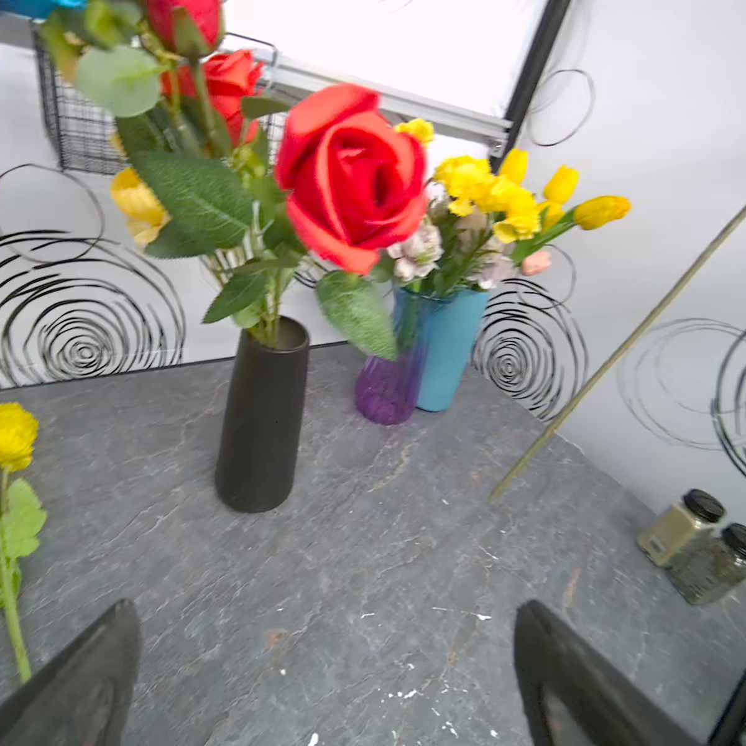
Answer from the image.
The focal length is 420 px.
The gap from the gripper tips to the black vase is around 13.1 inches.
